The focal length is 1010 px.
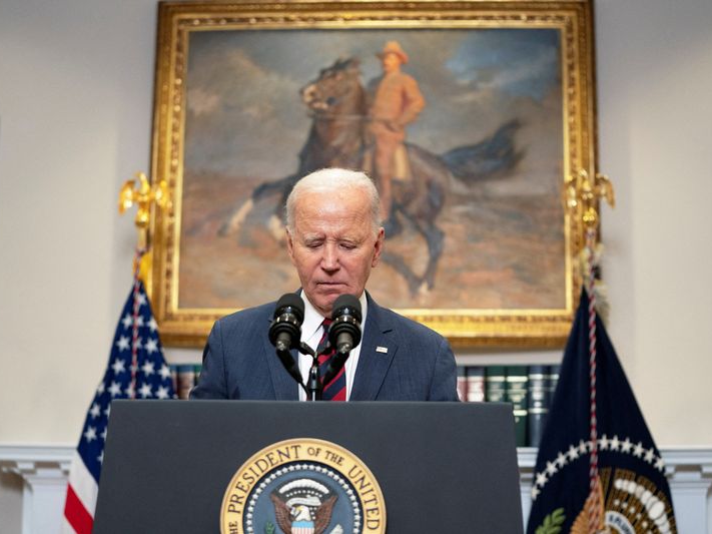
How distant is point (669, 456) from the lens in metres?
5.43

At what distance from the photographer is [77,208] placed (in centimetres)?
600

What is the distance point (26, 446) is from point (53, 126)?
6.29ft

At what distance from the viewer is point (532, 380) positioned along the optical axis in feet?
18.4

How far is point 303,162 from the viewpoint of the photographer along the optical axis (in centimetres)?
599

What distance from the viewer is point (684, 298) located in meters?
5.80

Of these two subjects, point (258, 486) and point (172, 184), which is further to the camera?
point (172, 184)

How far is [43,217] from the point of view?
599 centimetres

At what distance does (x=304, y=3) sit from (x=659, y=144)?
2.27m

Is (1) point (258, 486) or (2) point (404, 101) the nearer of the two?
(1) point (258, 486)

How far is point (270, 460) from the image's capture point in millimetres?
1820

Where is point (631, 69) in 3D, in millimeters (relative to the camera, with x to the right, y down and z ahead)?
(1636, -1173, 6035)

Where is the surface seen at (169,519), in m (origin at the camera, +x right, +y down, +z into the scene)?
(-0.34, 0.46, 1.84)

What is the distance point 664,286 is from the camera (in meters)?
5.82

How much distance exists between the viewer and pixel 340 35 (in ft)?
20.0

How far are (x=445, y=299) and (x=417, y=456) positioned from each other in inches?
156

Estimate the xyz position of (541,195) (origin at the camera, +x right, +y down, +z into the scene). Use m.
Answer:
(1.08, -0.42, 5.92)

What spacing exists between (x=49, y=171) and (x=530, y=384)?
3087 mm

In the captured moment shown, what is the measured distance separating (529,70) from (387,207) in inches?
46.8

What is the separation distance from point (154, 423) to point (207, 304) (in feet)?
13.0

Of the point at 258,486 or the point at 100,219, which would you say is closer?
the point at 258,486
